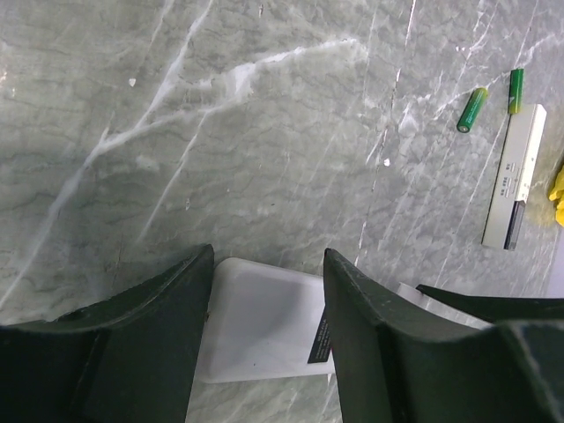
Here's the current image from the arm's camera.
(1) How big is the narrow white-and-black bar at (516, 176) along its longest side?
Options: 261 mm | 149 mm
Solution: 149 mm
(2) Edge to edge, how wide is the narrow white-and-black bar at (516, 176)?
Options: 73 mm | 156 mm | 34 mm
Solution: 34 mm
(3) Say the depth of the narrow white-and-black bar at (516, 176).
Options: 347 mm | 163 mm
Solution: 347 mm
